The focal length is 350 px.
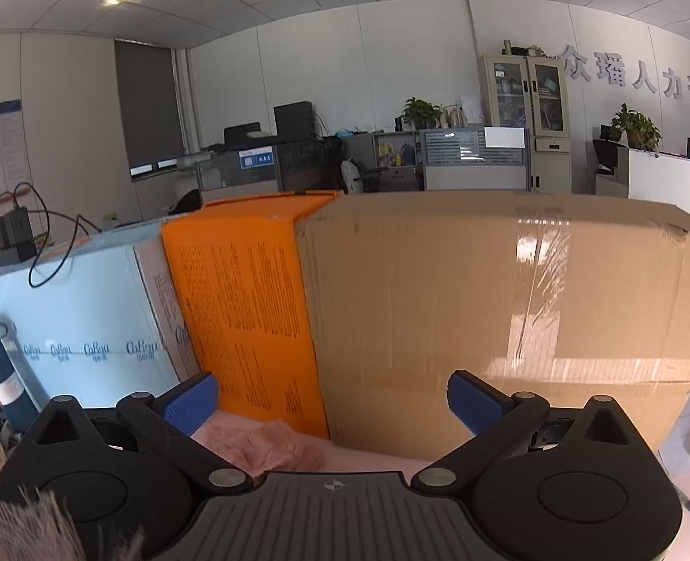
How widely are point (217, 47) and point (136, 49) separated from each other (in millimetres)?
1058

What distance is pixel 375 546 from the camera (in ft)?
0.14

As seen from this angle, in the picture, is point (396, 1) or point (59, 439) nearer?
point (59, 439)

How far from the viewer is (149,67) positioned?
3.07 m

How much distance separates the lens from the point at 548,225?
9.40 inches

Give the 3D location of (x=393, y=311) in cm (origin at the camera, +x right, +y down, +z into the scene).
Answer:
(4.2, 2.6, 30.9)

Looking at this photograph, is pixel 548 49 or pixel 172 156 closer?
pixel 548 49

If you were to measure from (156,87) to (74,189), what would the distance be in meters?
1.70

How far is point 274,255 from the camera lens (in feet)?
1.15

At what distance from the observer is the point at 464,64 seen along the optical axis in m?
3.11

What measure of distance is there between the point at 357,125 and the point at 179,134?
2158 mm

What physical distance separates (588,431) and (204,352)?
1.538 ft

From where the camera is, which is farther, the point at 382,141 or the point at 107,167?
the point at 382,141

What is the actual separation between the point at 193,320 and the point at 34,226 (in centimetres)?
271.3

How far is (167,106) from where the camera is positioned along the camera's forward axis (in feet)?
11.49

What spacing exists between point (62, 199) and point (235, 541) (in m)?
3.29

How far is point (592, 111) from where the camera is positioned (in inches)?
110.71

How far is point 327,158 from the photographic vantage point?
10.515 ft

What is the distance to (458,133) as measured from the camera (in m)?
1.93

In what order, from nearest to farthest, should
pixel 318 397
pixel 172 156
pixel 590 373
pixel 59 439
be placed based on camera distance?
pixel 59 439, pixel 590 373, pixel 318 397, pixel 172 156

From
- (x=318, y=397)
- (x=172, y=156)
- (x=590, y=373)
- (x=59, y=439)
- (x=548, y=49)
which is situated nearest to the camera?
(x=59, y=439)

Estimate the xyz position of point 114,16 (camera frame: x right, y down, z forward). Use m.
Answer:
(-1.992, -2.362, 2.001)

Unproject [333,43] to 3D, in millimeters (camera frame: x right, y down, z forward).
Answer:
(-96, -2611, 3323)
